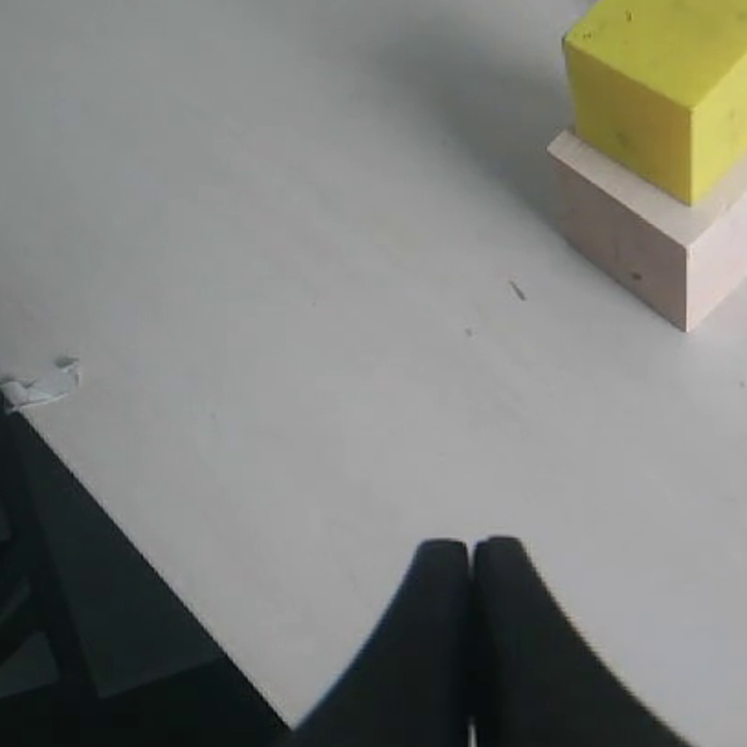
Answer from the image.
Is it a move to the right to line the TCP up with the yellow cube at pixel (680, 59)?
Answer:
yes
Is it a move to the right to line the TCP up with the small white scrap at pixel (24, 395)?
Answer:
no
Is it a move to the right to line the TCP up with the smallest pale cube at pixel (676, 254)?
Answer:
yes
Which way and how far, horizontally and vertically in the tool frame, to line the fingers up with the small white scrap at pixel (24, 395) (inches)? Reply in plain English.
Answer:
To line the gripper up with the small white scrap at pixel (24, 395) in its own frame, it should move 9.1 inches left and 4.6 inches down.
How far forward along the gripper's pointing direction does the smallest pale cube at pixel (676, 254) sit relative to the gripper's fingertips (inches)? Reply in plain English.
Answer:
Projected onto the approach axis, the distance from the fingertips to the smallest pale cube at pixel (676, 254) comes to 9.9 inches.
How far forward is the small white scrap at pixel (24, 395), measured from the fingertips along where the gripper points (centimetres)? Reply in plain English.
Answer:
Counting only the direction the gripper points, the small white scrap at pixel (24, 395) is ahead of the jaw tips by 35.2 centimetres.
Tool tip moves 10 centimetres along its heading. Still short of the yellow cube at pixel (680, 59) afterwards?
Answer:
yes
